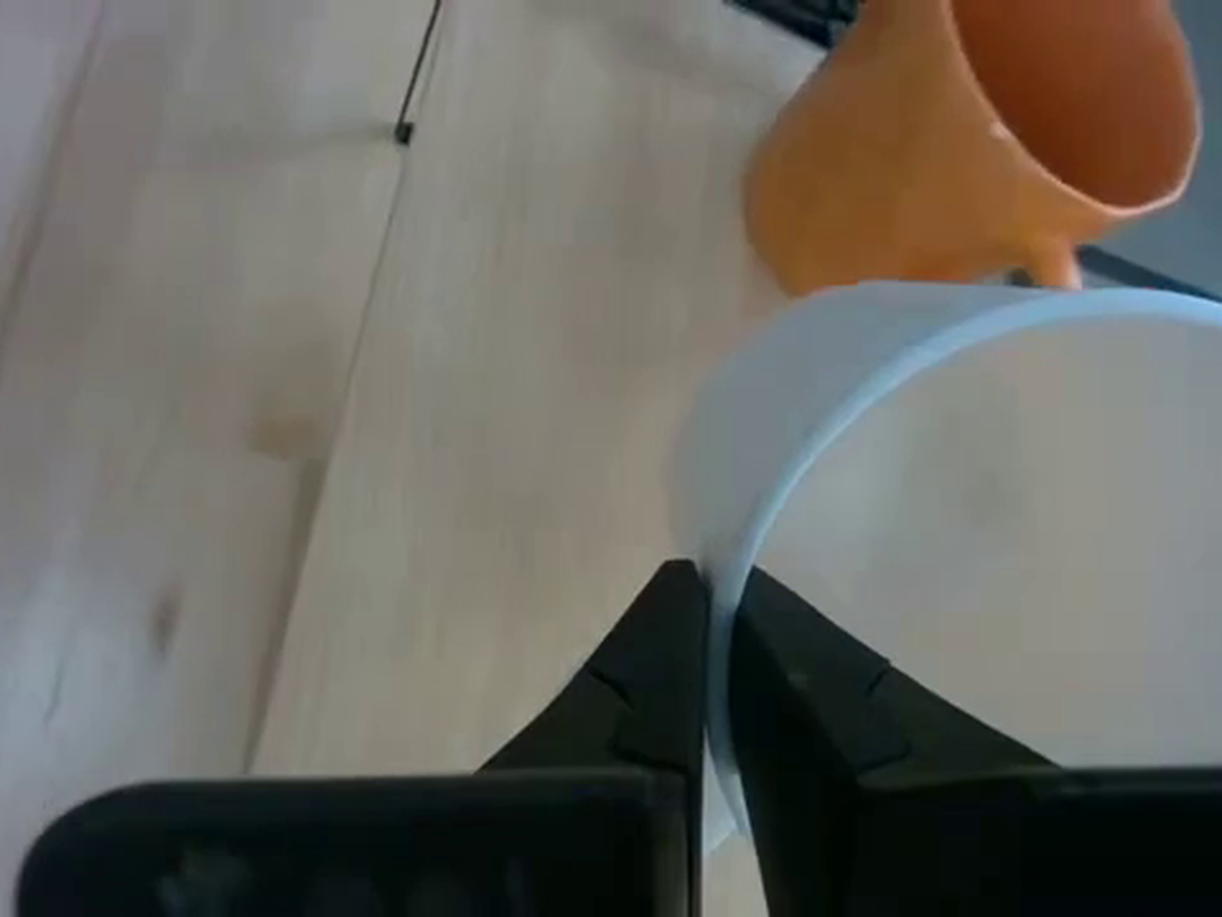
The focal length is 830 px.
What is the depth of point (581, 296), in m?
0.233
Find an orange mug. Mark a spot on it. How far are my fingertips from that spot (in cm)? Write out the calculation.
Where the fingertips would meet: pixel (731, 594), depth ≈ 10.9 cm
Orange mug: pixel (986, 131), depth ≈ 17.6 cm
Forward = object depth - fingertip depth = 17.6 - 10.9 = 6.7 cm
Right of the fingertips ≈ 6.1 cm
Down from the fingertips ≈ -8.7 cm
Distance = √(forward² + right² + down²) = √(6.7² + 6.1² + (-8.7)²) = 12.6 cm
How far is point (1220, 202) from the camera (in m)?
2.262
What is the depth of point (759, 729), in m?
0.085
